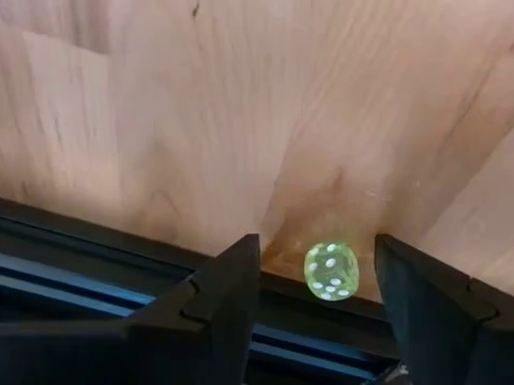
Expressed in the hand's own frame, the displacement to the small yellow-green die is 0.2 centimeters right, 0.5 centimeters down and 0.4 centimeters back.
